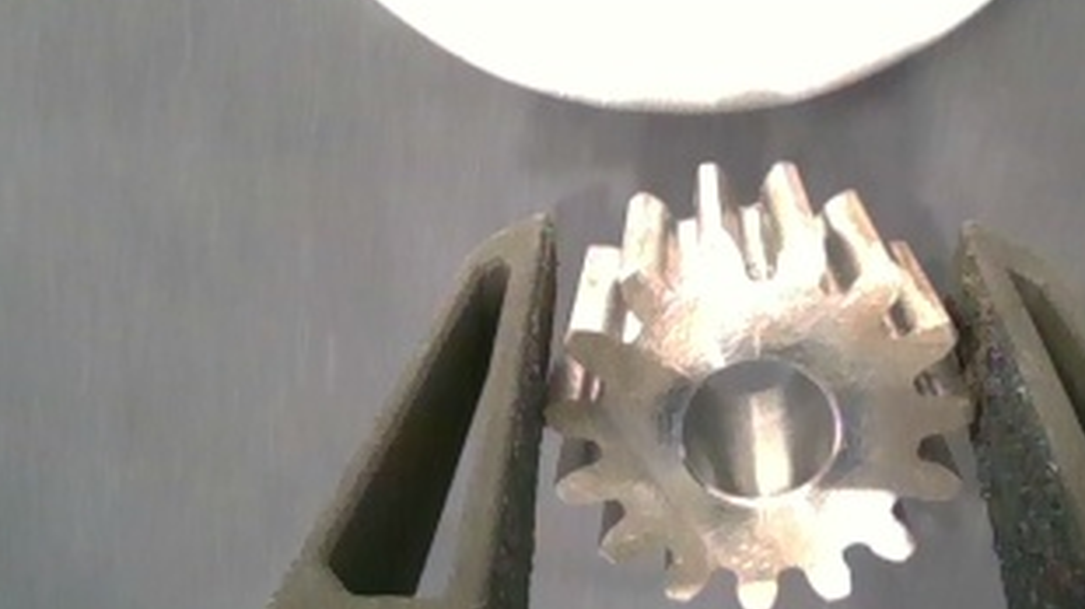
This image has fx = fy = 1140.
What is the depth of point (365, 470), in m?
0.086
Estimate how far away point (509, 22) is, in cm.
16.5
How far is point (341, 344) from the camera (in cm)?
18.1
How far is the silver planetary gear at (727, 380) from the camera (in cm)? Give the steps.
True size ≈ 4.0 cm
Edges: (565, 351), (961, 423)
Size in the image = √((961 - 565)² + (423 - 351)²) = 402 px
Distance from the camera = focal length · true size / size in the image = 1140 · 4.0 / 402 = 11.3 cm
